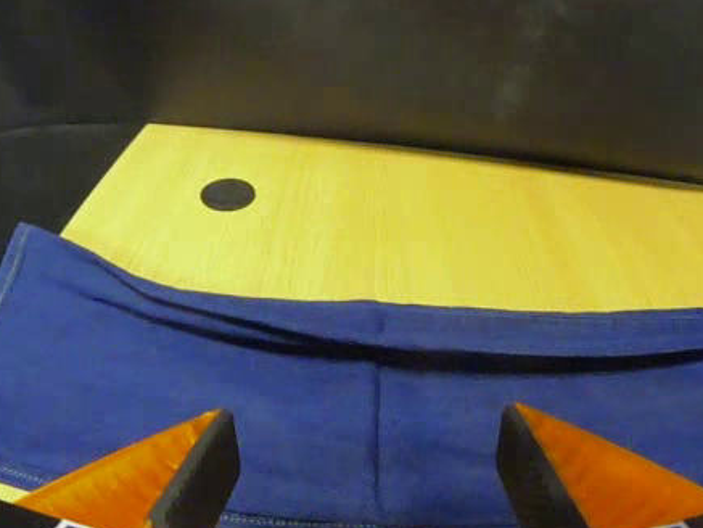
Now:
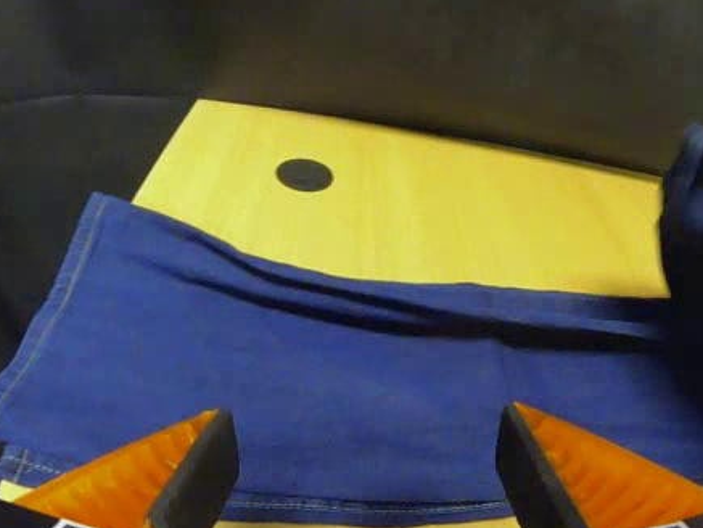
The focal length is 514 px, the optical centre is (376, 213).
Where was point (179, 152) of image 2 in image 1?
[116, 178]
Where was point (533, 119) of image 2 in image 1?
[473, 124]
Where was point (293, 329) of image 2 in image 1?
[178, 347]
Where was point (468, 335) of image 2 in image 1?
[350, 356]
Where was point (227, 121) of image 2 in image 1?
[168, 144]
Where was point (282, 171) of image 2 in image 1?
[207, 192]
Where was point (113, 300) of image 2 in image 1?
[31, 318]
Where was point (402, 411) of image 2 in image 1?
[260, 430]
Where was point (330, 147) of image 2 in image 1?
[261, 165]
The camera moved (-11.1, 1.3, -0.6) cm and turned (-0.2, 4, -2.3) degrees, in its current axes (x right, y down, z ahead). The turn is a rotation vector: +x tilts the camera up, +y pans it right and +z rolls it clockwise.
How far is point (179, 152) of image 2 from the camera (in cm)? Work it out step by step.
Match in image 1: (116, 178)
Lens distortion: too large to triangulate
Estimated depth ≈ 48.9 cm
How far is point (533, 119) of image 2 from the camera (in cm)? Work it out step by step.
Match in image 1: (473, 124)
Lens distortion: too large to triangulate
Estimated depth ≈ 58.0 cm
